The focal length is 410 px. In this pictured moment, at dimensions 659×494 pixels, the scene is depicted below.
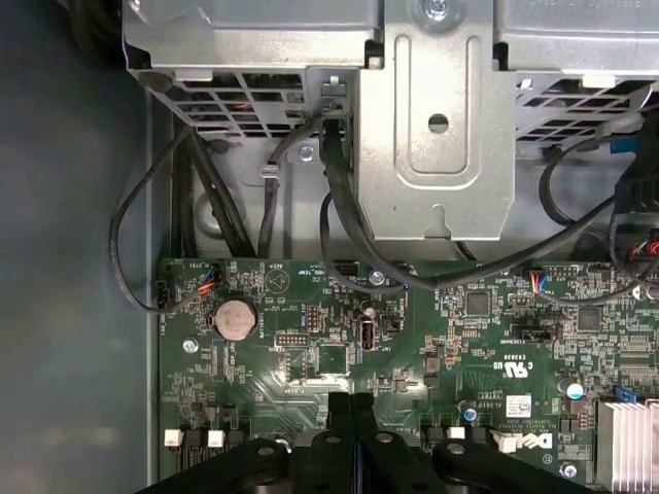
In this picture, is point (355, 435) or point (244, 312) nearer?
point (355, 435)

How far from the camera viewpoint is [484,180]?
12.5 centimetres

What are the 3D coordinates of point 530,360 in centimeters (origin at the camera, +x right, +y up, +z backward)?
(10.5, -5.6, -20.8)

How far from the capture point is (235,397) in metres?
0.21

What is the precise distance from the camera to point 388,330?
0.21 metres

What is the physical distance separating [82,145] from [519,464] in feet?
0.55

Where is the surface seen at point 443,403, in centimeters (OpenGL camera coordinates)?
(6.0, -7.8, -20.9)

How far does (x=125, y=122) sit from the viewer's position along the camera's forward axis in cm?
17.6

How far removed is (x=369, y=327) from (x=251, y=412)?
0.07 meters

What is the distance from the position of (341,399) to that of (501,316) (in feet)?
0.36

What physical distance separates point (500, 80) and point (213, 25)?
3.55 inches

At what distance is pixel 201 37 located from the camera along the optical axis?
125 mm

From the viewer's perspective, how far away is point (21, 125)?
0.11 meters

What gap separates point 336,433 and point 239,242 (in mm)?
127

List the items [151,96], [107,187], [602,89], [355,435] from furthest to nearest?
1. [151,96]
2. [107,187]
3. [602,89]
4. [355,435]

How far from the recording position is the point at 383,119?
0.12m

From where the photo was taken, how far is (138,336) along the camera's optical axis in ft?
0.63

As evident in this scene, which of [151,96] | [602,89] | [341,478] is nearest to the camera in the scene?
[341,478]

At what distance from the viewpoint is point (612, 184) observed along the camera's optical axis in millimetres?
222

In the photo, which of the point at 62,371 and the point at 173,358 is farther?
the point at 173,358

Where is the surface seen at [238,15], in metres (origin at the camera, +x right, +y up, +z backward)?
(-0.027, 0.073, -0.125)

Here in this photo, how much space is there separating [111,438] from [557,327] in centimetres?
21.4

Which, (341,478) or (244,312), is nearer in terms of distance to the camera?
(341,478)
